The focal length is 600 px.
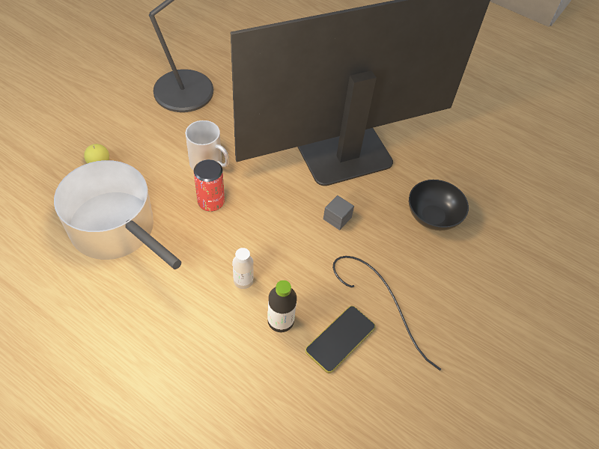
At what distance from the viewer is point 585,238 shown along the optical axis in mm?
1474

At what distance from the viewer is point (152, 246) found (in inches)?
48.51

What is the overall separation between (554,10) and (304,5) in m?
0.797

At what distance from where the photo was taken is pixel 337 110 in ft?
4.683

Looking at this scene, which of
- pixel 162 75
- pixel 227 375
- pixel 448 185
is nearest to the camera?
pixel 227 375

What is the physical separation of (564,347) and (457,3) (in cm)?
78.1

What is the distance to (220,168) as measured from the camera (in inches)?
54.08

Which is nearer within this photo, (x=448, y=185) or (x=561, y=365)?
(x=561, y=365)

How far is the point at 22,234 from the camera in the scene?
1.382 m

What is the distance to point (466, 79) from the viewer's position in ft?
5.861

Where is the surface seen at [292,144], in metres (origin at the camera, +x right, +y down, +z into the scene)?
(-0.017, -0.197, 1.464)

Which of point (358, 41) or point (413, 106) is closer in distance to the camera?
point (358, 41)

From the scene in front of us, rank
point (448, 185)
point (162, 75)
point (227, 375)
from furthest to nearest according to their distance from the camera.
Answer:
point (162, 75), point (448, 185), point (227, 375)

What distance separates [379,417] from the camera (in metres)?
1.188

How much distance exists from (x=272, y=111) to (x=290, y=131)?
0.093 meters

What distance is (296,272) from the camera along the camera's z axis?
1.368 metres

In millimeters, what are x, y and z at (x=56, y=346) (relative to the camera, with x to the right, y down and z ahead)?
(-499, 252, 1231)

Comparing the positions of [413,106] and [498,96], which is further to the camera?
[498,96]

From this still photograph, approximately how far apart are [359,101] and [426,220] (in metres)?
0.334

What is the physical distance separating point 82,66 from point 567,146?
1.384m

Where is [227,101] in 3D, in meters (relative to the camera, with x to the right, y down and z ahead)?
(-0.202, -0.344, 1.672)

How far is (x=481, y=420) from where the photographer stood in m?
1.197

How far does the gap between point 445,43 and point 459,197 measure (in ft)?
1.208
